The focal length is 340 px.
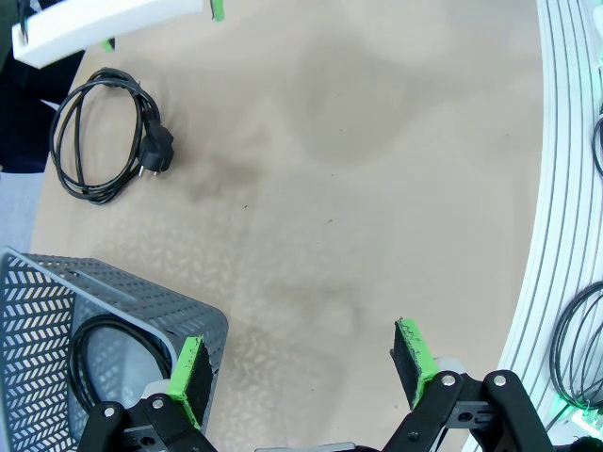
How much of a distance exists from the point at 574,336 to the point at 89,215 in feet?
1.921

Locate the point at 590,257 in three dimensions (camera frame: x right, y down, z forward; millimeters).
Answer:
(319, 15, 292)

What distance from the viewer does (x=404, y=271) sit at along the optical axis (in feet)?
1.026

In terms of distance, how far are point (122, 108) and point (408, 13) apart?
0.354 meters

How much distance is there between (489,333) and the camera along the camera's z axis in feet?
0.995

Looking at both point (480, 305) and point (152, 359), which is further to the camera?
point (152, 359)

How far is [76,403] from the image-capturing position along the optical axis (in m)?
0.350

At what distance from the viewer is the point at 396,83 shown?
1.033ft

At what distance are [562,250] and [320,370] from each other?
289 millimetres

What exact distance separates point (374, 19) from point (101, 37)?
323 millimetres

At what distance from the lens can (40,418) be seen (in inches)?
11.76

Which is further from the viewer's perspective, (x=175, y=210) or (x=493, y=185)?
(x=175, y=210)

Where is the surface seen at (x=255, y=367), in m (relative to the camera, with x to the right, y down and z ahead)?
(-0.053, 0.126, 0.327)

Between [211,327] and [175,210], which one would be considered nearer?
[211,327]

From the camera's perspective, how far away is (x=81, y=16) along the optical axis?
0.249 feet

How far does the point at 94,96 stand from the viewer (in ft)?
1.163

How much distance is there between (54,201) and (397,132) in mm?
427

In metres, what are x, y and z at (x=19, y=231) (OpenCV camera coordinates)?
(-1.364, -0.060, 1.199)

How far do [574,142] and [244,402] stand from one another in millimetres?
469

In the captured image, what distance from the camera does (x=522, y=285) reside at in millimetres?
300

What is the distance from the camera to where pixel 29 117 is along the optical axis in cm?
41.0
